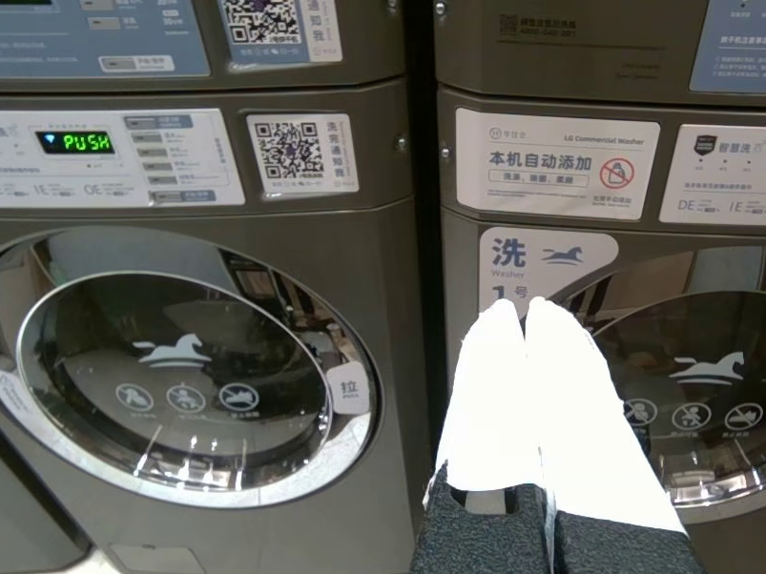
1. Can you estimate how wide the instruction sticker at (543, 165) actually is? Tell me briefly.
A grasp on the instruction sticker at (543, 165) requires a jaw opening of about 0.10 meters.
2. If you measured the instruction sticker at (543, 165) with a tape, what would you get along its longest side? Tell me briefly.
Physically, the instruction sticker at (543, 165) is about 0.20 meters in length.
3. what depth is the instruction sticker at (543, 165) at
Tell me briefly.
Along the camera's viewing axis, the instruction sticker at (543, 165) is 0.62 meters out.
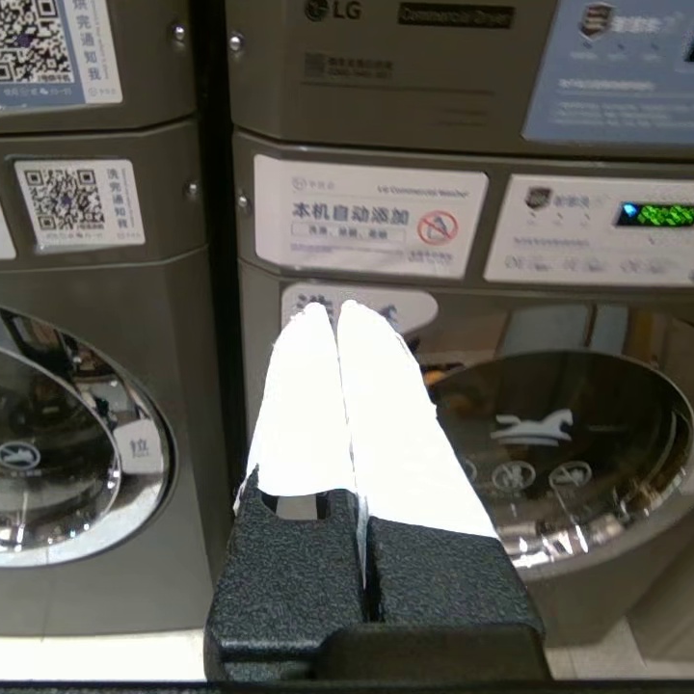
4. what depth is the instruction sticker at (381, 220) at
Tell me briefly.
Along the camera's viewing axis, the instruction sticker at (381, 220) is 0.55 meters out.
